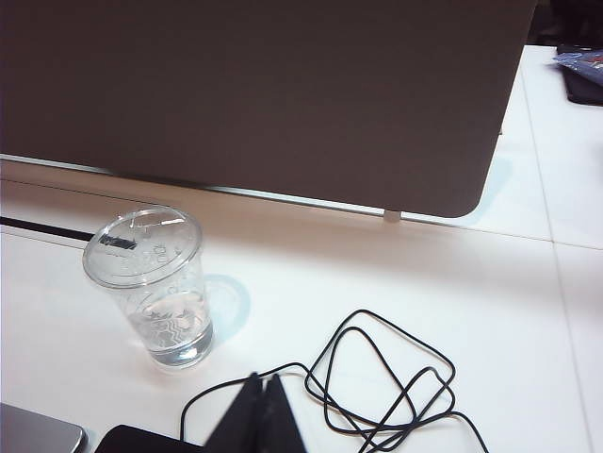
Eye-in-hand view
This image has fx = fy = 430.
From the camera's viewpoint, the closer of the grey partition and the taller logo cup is the taller logo cup.
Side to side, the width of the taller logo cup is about 7.9 centimetres.
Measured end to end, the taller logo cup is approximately 15.3 centimetres.
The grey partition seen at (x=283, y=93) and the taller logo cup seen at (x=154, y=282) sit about 25.4 centimetres from each other.
